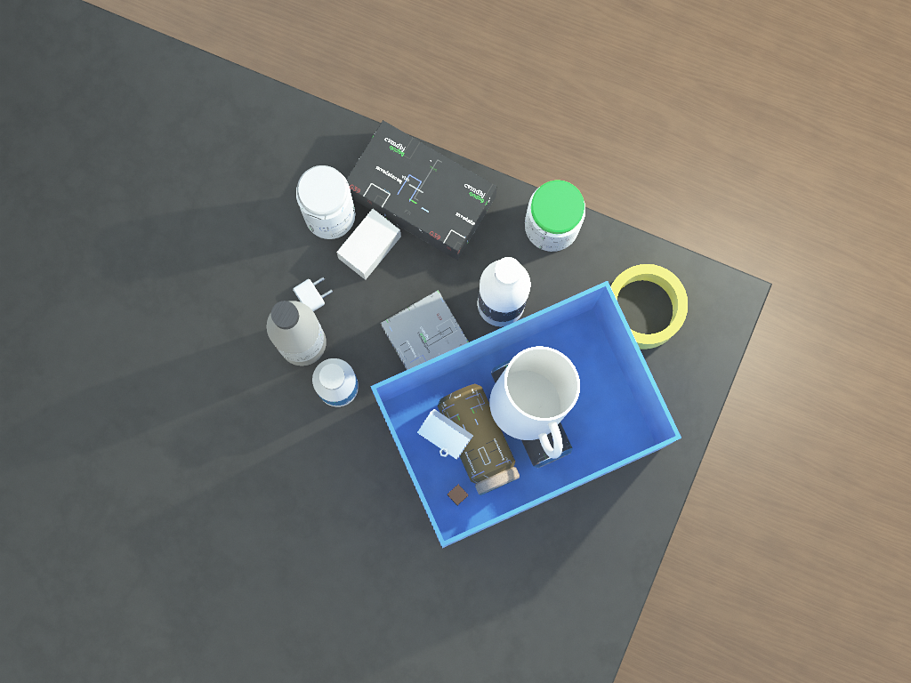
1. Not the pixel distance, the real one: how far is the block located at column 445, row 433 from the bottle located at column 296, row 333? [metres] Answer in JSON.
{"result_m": 0.22}
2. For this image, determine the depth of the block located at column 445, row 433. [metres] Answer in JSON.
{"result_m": 1.95}
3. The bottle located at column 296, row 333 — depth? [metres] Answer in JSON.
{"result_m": 1.87}
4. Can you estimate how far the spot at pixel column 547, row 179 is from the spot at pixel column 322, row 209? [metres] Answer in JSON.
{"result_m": 1.00}
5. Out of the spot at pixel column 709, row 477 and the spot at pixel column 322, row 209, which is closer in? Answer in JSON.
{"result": "spot at pixel column 322, row 209"}
